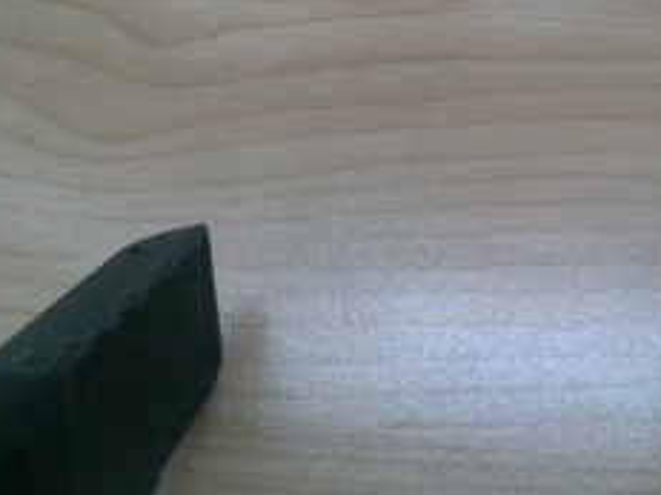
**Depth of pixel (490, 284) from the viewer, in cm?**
10.7cm or so.

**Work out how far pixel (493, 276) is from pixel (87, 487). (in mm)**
Around 68mm.

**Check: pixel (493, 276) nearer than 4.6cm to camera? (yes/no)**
no

